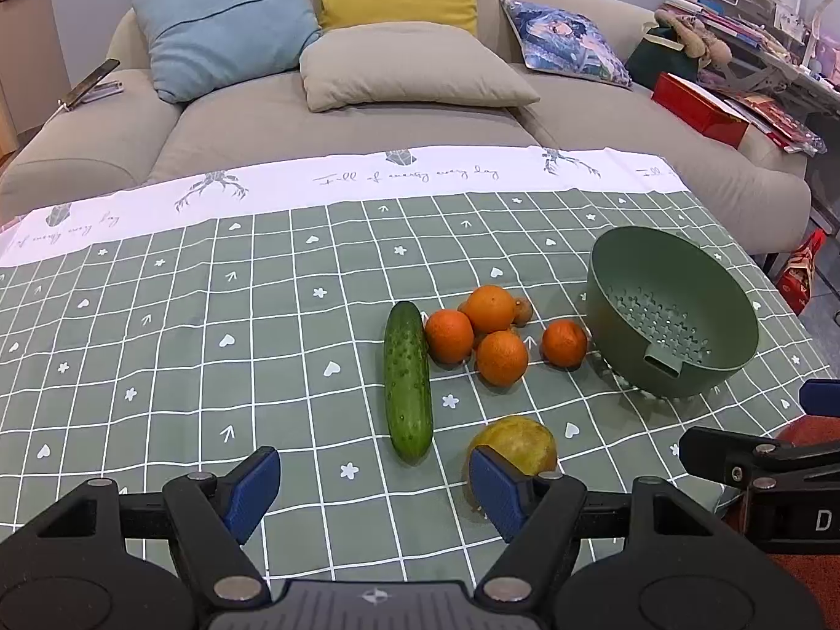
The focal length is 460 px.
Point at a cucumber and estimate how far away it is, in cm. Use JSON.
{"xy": [404, 358], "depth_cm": 36.6}
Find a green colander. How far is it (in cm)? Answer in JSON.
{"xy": [674, 325], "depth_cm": 43.8}
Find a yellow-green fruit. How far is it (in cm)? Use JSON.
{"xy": [524, 441], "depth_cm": 28.6}
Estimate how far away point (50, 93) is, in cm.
183.5
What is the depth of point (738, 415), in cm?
35.4
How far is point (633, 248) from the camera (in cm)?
42.9
